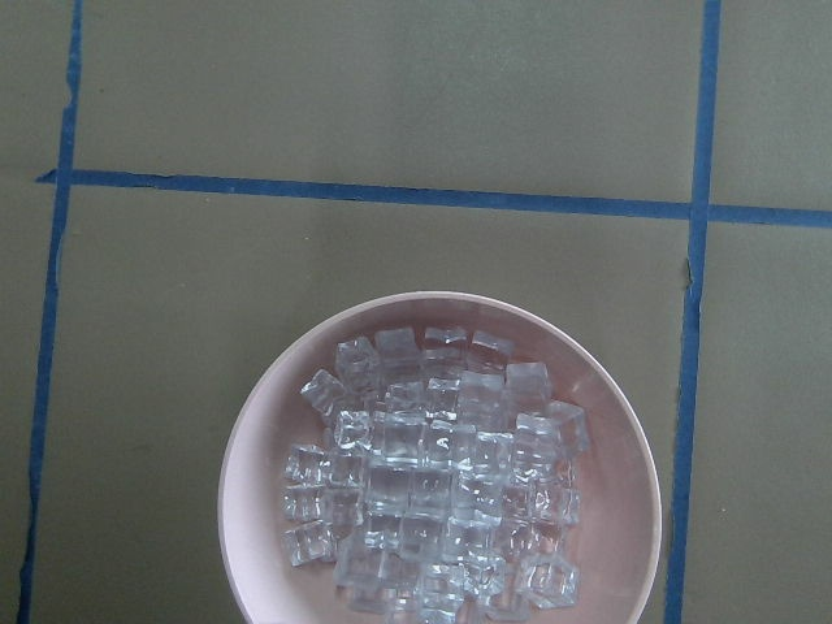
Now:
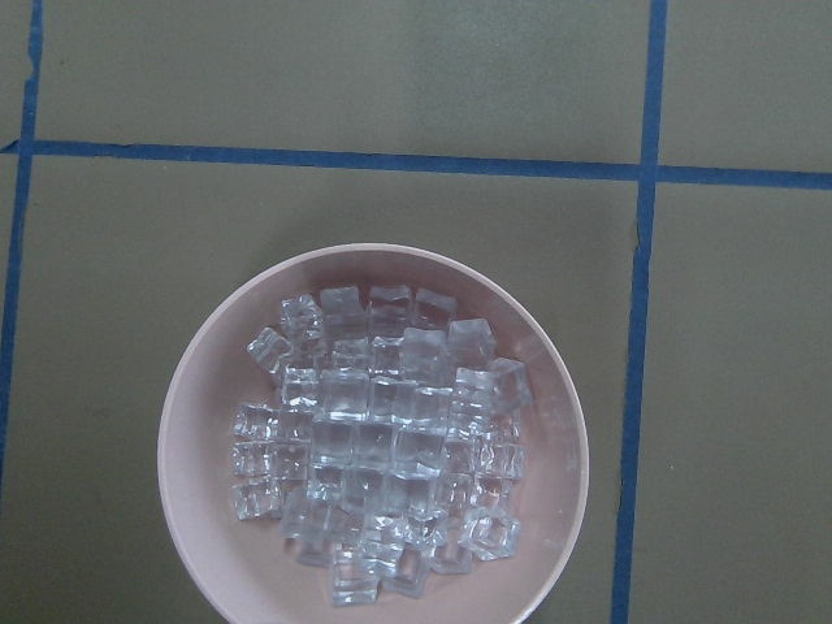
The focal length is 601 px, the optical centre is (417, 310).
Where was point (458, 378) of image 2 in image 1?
[518, 424]
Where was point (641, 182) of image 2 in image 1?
[692, 221]
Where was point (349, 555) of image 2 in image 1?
[403, 603]
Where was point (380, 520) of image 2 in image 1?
[436, 568]
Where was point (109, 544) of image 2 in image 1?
[148, 584]
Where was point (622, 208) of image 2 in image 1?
[673, 247]
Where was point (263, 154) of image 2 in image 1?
[308, 187]
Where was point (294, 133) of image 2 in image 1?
[340, 167]
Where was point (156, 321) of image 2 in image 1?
[198, 356]
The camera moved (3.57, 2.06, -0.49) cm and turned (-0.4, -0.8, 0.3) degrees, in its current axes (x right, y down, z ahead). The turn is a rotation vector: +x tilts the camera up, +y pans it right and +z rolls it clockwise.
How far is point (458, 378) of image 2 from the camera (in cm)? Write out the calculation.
Match in image 1: (518, 424)
Lens distortion: small
Corrected for the turn = (518, 424) rotated by (0.4, 0.8, -0.3) degrees = (527, 419)
Parallax in x = 527 - 458 = 69 px
Pixels from centre = 527 - 417 = 110 px
Depth = (focal length · move right - pixels from centre · move ahead) / parallax = (601 · 3.57 - 110 · (-0.49)) / 69 = (2145.57 - (-53.9)) / 69 = 2199.47 / 69 = 31.9 cm
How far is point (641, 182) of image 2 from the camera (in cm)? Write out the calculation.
Match in image 1: (692, 221)
Lens distortion: small
Corrected for the turn = (692, 221) rotated by (0.4, 0.8, -0.3) degrees = (702, 215)
Parallax in x = 702 - 641 = 61 px
Pixels from centre = 702 - 417 = 285 px
Depth = (focal length · move right - pixels from centre · move ahead) / parallax = (601 · 3.57 - 285 · (-0.49)) / 61 = (2145.57 - (-139.65)) / 61 = 2285.22 / 61 = 37.5 cm
